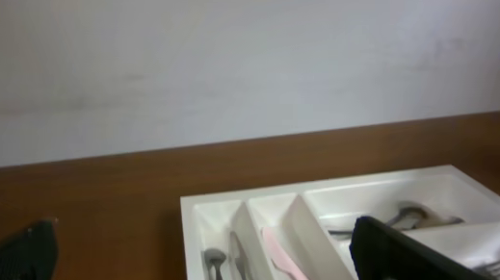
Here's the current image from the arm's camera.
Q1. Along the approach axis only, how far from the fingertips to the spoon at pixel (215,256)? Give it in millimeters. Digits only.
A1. 219

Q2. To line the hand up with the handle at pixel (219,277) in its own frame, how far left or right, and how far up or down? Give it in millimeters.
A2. 16 to the right, 263 down

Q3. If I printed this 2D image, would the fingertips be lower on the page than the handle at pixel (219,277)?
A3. no

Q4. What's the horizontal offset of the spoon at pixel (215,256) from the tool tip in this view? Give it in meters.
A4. 0.012 to the right

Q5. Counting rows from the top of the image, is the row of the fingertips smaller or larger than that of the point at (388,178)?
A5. larger

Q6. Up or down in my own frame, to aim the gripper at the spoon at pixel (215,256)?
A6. down

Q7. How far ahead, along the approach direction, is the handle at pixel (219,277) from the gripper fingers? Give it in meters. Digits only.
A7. 0.187

